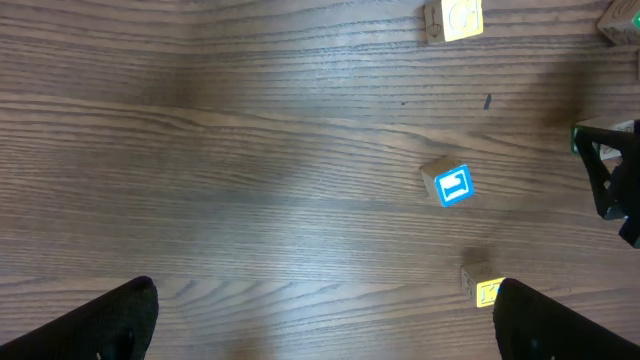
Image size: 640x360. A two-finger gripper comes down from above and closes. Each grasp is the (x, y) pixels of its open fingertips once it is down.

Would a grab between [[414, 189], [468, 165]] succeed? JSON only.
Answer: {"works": true}

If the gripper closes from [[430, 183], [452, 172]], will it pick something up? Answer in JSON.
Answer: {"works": false, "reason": "too_narrow"}

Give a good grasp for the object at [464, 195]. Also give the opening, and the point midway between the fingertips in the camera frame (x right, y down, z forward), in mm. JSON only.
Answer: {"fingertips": [[405, 196], [478, 167]], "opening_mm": 73, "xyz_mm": [111, 1, 299]}

